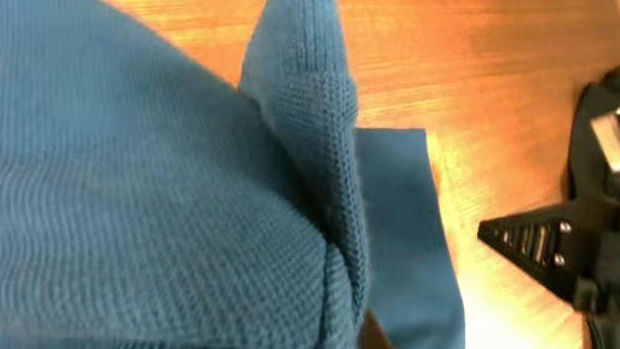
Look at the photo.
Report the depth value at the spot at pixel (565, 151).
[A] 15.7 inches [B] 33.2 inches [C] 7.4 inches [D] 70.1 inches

A

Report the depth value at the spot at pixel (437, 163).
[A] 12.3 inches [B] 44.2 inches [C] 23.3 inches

A

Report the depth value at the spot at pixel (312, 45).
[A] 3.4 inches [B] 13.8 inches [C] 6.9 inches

A

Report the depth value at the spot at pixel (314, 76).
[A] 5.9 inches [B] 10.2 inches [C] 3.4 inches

C

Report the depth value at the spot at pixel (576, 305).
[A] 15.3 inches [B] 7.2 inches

B

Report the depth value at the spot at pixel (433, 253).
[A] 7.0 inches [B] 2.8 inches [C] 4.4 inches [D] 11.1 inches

D

